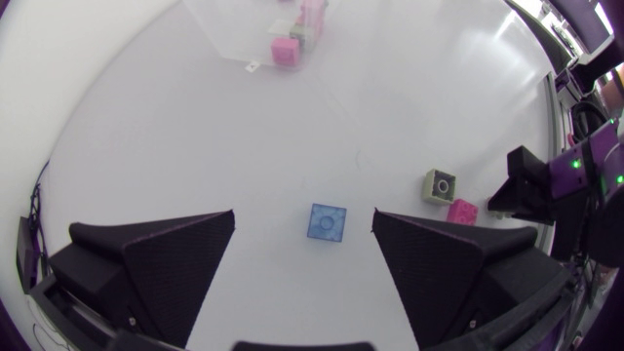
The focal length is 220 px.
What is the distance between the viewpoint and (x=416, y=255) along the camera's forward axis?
66 millimetres

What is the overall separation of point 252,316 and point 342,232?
0.426ft

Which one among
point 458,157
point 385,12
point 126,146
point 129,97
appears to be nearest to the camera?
point 458,157

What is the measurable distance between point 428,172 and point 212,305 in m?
0.275

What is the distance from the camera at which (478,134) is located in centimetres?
23.4

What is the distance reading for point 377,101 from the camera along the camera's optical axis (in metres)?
0.255

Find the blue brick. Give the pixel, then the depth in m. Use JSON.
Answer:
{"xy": [329, 223], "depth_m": 0.190}

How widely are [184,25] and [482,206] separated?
0.584 m

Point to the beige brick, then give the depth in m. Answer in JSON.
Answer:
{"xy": [439, 185], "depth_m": 0.196}

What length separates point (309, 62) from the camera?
281 mm

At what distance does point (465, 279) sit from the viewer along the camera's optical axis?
0.040m

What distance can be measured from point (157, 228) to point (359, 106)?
0.797ft

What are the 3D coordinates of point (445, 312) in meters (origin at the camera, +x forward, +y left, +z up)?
(0.044, -0.043, -0.046)

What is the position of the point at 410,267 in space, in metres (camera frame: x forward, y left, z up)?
(0.068, -0.040, -0.041)

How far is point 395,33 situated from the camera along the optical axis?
11.83 inches

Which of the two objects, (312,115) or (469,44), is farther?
(469,44)

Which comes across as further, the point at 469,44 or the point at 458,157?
the point at 469,44

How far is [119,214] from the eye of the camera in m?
0.222

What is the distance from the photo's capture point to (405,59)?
0.279 m
